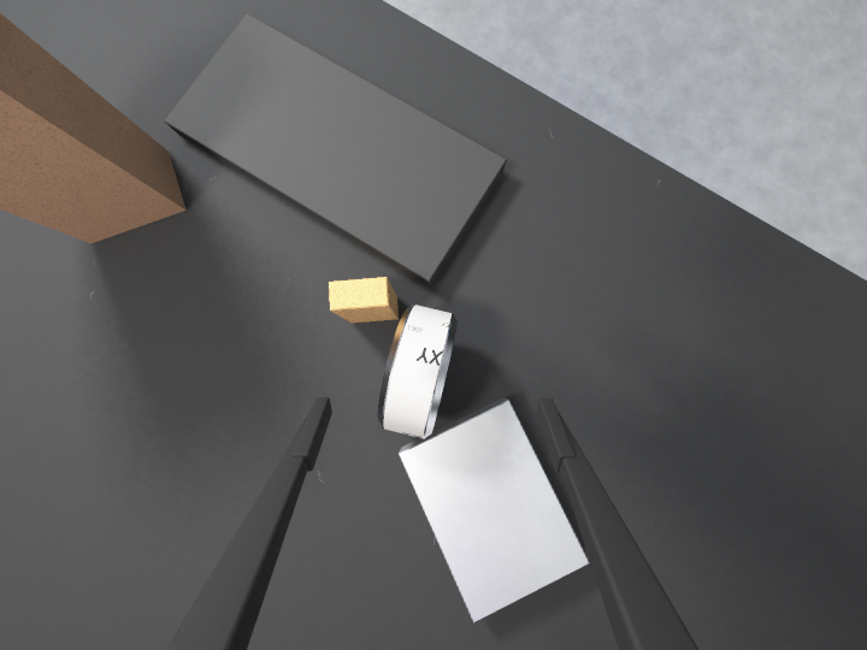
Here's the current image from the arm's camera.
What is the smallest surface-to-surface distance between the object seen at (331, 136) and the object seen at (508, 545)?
~10.4 centimetres.
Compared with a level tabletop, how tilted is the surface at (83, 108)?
~90 deg.
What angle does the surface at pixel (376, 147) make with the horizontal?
~0 deg.
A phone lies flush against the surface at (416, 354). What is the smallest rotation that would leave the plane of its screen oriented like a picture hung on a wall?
~79 deg.
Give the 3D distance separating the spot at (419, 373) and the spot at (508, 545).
~14.3 centimetres.
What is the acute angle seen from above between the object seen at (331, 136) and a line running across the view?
~32 deg.
